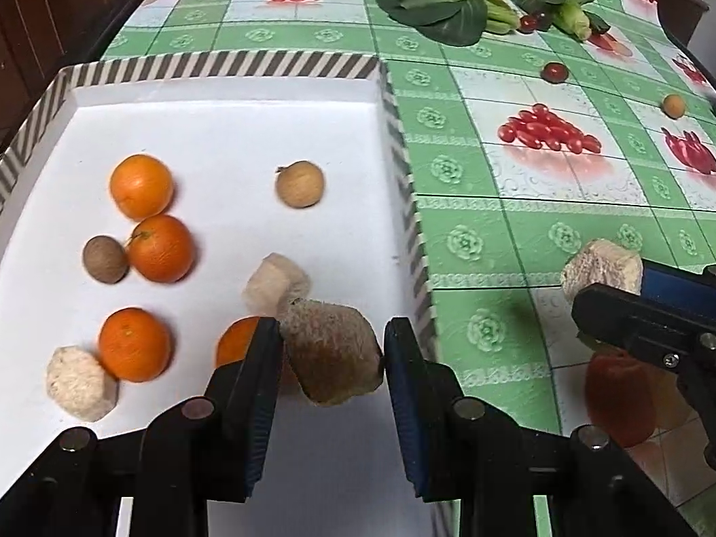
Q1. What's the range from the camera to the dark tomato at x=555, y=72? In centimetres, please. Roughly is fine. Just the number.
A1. 31

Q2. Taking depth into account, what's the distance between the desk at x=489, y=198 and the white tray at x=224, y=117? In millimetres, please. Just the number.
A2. 173

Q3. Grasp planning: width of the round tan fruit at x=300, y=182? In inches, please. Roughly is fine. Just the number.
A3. 1

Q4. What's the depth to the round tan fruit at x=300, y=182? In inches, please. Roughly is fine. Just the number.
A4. 8

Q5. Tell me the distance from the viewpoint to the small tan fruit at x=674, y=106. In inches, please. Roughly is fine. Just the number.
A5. 12

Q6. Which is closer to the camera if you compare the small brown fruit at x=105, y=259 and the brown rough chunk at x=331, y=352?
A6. brown rough chunk

